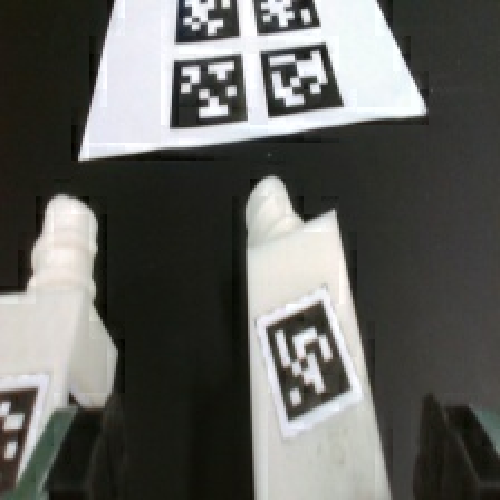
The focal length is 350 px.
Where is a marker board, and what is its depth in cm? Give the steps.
Position in the image: (246, 68)
Endpoints: (97, 80), (396, 46)
Span in the image = √((396 − 97)² + (80 − 46)²) = 301 px
True span ≈ 21.0 cm
Distance from the camera = focal length × true span / span in the image = 350 × 21.0 / 301 = 24.4 cm
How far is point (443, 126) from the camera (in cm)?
21.2
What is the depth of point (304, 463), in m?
0.093
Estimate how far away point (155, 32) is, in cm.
26.8
